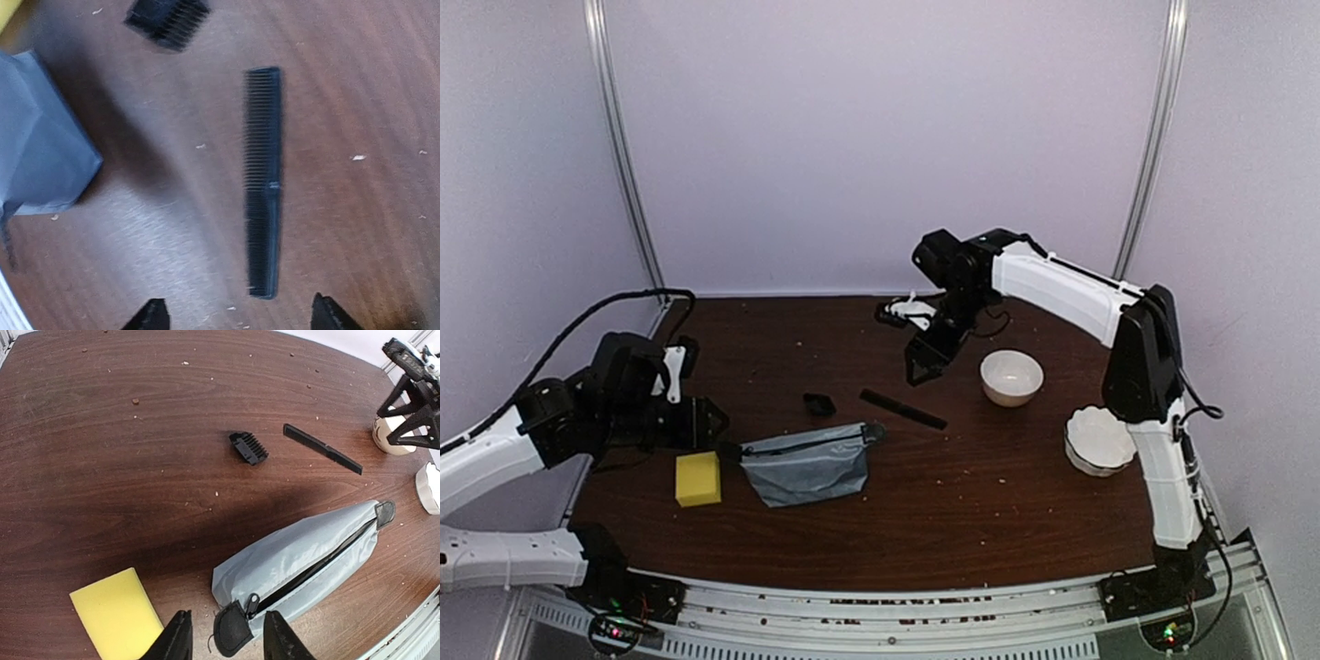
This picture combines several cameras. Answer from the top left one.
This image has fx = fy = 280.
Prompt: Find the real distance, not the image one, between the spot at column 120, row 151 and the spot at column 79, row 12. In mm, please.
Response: 144 mm

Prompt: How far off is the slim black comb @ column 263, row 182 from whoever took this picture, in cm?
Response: 19.2 cm

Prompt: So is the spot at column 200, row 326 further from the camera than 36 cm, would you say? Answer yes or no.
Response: no

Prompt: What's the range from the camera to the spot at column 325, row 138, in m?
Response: 0.183 m

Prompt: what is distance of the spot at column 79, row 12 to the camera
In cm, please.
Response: 21.5 cm

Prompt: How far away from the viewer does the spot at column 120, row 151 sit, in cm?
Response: 21.4 cm

